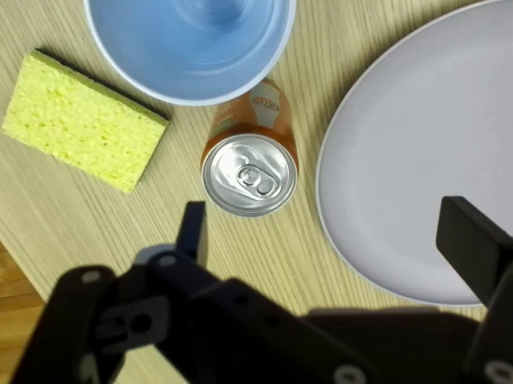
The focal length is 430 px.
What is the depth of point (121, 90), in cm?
33.1
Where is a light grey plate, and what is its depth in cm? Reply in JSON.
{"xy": [475, 118], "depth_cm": 32.2}
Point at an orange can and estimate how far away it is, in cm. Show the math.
Position in the image: (250, 158)
Edges: (202, 157), (295, 142)
Apparent size = sqrt((295 - 202)^2 + (157 - 142)^2) = 94 px
Physical size ≈ 5.2 cm
Depth = focal length * physical size / apparent size = 430 * 5.2 / 94 = 23.8 cm
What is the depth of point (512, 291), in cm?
9.4
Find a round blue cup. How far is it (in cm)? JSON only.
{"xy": [189, 17], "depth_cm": 29.8}
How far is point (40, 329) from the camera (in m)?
0.091
